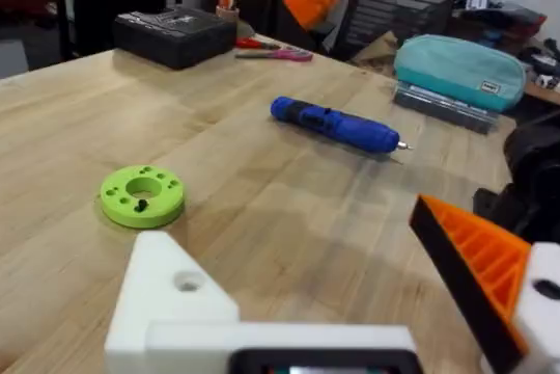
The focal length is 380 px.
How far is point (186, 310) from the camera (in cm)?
9.7
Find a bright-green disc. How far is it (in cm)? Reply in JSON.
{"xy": [149, 183], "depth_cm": 42.3}
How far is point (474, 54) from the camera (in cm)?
73.1
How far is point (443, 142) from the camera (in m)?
0.668
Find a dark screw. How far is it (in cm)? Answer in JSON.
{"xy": [142, 203], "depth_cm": 37.9}
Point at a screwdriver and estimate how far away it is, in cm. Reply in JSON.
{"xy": [355, 130], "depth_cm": 57.3}
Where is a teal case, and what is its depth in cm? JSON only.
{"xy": [460, 69], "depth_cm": 73.3}
